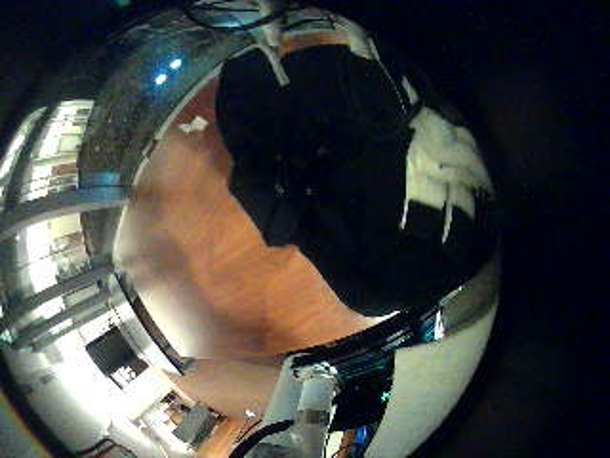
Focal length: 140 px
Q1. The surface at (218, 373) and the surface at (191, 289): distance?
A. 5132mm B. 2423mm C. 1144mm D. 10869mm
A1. B.

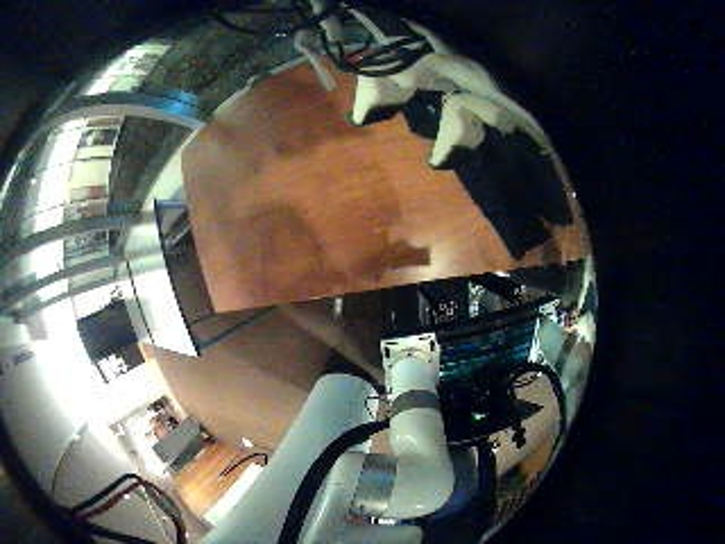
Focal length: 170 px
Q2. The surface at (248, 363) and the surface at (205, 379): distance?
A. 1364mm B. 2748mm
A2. A.

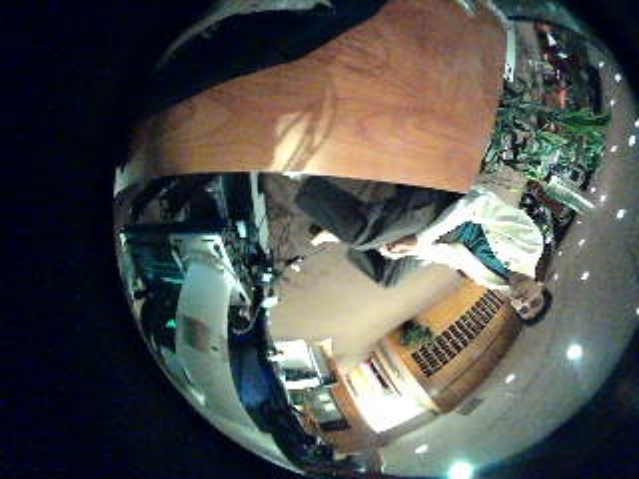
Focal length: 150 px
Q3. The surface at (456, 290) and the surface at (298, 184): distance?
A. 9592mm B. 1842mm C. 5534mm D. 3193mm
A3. C.

